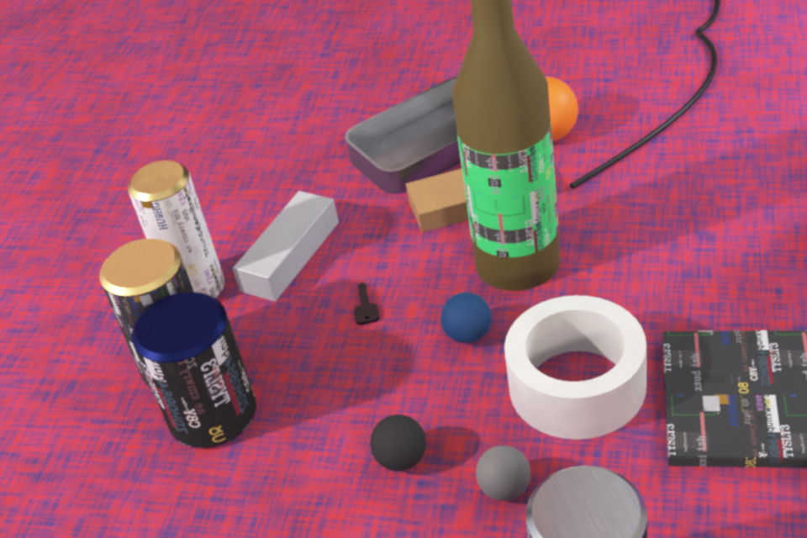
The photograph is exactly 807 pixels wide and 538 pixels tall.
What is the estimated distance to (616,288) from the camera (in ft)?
3.355

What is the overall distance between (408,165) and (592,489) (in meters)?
0.481

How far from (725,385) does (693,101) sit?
1.257 ft

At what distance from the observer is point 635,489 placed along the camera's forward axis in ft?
2.424

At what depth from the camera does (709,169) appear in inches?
44.14

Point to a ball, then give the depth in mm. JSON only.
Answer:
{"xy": [503, 473], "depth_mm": 852}

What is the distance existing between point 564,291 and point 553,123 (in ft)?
0.652

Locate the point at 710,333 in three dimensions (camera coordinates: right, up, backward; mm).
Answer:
(247, -52, -956)

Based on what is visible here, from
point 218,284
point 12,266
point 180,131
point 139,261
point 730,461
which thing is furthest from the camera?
point 180,131

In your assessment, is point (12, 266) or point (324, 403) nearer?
point (324, 403)

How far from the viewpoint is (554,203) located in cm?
100.3

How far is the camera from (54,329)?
3.562 feet

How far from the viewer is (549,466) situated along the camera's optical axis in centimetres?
89.5

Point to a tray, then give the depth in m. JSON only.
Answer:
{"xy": [408, 140], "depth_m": 1.216}

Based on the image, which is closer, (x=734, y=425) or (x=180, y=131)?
(x=734, y=425)

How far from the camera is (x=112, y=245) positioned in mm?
1164

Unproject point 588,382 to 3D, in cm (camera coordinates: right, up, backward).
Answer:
(13.8, -8.4, -88.7)

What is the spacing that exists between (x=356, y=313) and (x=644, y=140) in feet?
1.120

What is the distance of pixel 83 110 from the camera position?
1350mm
